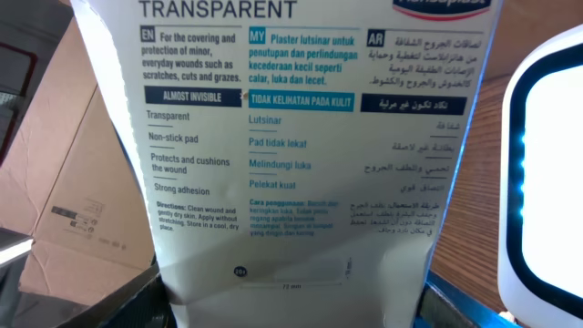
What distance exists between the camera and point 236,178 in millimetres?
63

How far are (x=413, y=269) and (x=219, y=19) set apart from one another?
0.224 feet

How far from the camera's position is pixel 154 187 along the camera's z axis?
2.53 inches

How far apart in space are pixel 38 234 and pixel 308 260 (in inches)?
38.87

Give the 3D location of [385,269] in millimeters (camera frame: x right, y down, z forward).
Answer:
(23, 25, 70)

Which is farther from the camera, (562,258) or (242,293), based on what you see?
(562,258)

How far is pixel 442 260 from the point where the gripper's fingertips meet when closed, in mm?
193

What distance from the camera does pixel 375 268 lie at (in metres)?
0.070

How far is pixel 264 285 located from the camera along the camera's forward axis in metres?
0.072

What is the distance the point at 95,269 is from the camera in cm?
80.5

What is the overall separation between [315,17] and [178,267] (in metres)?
0.063

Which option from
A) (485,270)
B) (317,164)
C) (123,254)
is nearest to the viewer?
(317,164)

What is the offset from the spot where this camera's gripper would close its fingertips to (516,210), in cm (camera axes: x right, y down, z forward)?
(8.7, -1.6, 1.7)

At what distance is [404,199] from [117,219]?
0.918 metres

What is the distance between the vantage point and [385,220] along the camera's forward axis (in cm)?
6.6

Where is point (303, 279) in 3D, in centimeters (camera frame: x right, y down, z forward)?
(0.4, 2.8, 7.1)

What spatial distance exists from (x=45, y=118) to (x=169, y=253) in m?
0.885

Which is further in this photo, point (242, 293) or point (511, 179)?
point (511, 179)

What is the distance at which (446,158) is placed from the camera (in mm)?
60

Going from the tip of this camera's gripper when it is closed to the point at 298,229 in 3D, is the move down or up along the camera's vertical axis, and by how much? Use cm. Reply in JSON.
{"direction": "up", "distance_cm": 2.0}

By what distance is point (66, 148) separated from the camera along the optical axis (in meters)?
0.754

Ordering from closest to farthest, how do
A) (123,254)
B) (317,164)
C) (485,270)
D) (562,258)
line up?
(317,164)
(562,258)
(485,270)
(123,254)

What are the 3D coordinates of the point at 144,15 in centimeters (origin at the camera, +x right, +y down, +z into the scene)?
(-2.6, -2.7, 5.3)

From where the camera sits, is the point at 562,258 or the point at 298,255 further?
the point at 562,258

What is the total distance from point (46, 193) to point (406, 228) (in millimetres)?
979

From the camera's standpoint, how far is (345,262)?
69 millimetres

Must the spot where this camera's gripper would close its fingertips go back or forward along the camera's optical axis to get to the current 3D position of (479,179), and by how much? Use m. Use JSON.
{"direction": "forward", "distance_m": 0.136}
